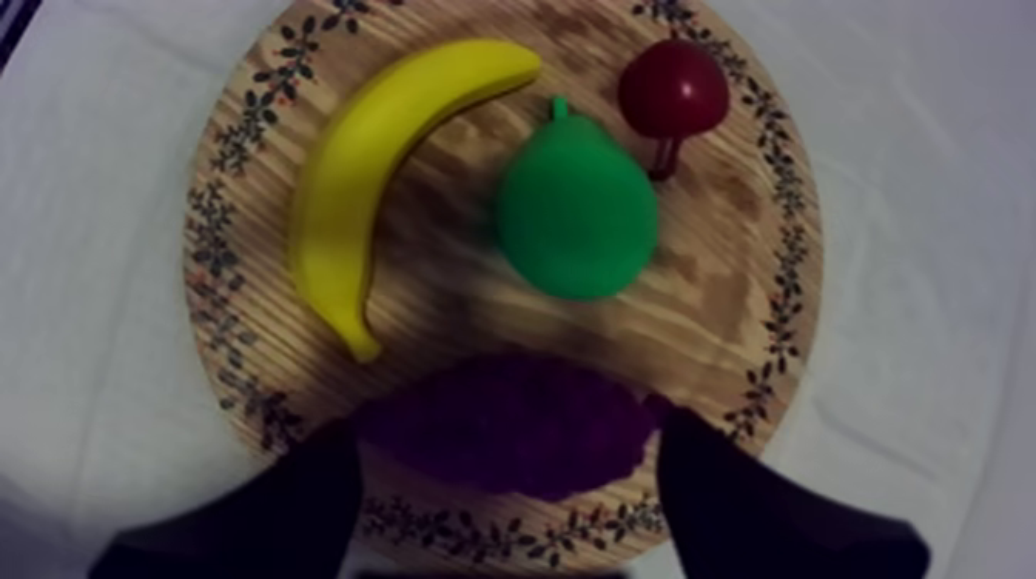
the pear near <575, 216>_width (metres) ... 0.064
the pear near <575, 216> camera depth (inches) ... 8.5
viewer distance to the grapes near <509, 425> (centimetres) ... 20.9
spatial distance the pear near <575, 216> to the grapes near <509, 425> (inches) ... 3.1
